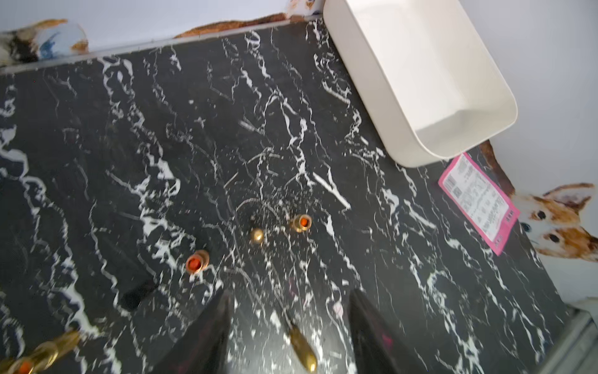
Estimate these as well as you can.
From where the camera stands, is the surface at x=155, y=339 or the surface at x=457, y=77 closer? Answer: surface at x=155, y=339
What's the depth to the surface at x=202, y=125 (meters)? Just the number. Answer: 0.306
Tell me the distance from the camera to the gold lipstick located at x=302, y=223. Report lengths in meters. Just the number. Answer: 0.277
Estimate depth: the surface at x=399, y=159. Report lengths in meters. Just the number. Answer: 0.360
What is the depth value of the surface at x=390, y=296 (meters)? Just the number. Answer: 0.335
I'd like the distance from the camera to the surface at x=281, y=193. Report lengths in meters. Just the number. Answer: 0.319
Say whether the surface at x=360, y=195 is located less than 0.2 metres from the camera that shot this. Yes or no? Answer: no
